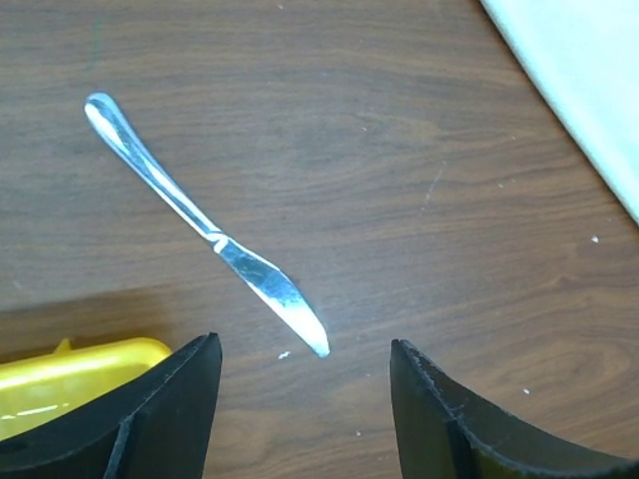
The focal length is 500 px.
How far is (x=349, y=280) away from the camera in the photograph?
0.358 m

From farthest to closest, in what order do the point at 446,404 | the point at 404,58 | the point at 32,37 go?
1. the point at 404,58
2. the point at 32,37
3. the point at 446,404

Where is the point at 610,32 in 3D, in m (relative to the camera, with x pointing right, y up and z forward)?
(0.231, 0.164, 0.395)

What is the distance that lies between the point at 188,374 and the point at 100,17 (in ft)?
0.874

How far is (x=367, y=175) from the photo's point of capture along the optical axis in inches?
13.93

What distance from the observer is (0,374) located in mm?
248

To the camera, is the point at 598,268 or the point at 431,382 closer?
the point at 431,382

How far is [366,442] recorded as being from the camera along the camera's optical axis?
375 mm

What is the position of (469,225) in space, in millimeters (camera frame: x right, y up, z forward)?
(115, 10, 379)

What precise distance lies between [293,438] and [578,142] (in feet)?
1.054

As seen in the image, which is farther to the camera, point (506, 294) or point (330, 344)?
point (506, 294)

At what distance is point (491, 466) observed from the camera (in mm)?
59

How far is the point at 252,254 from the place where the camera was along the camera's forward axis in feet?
1.108

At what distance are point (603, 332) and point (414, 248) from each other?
203mm

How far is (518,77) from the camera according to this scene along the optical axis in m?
0.378

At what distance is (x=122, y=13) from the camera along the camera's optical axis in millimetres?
304

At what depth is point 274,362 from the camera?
34.9cm

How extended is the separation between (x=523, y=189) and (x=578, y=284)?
3.92 inches

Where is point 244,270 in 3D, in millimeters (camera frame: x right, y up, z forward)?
(-50, -21, 337)

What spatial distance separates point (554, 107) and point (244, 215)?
253 mm

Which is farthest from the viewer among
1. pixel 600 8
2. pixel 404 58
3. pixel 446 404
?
pixel 600 8

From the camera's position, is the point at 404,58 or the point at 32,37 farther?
the point at 404,58

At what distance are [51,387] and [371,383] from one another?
21.7cm
